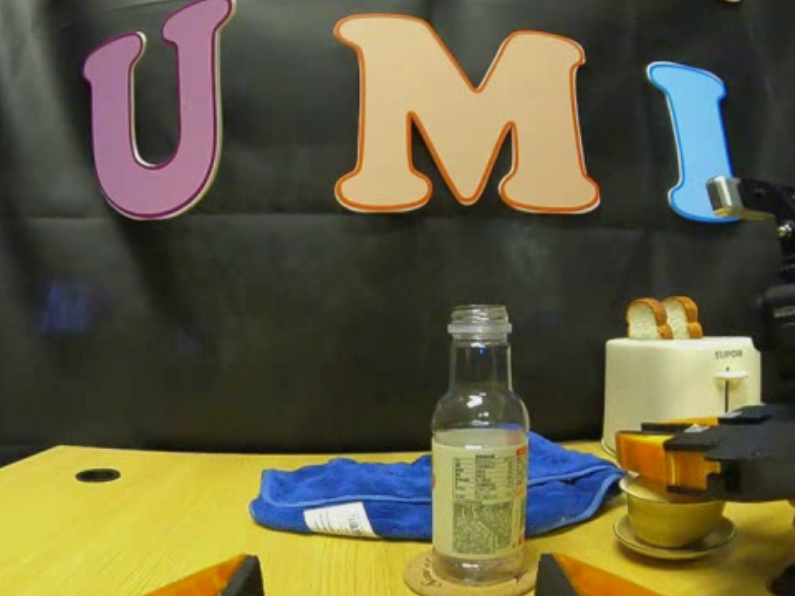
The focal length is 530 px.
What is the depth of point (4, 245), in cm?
57.4
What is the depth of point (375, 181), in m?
0.608
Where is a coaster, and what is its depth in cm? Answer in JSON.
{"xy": [466, 595], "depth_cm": 28.9}
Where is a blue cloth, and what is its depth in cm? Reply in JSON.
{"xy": [570, 475], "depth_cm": 44.6}
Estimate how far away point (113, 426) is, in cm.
62.1
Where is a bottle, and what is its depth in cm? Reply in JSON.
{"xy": [481, 418], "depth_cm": 30.7}
